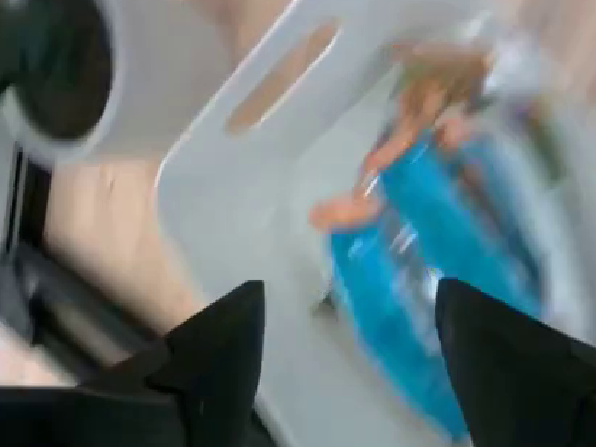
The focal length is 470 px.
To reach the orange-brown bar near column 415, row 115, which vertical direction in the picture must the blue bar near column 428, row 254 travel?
Up.
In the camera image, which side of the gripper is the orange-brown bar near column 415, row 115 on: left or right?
Right.
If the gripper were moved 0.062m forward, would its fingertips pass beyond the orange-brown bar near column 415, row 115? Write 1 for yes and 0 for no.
0
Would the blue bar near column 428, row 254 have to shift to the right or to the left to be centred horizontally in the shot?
Left.
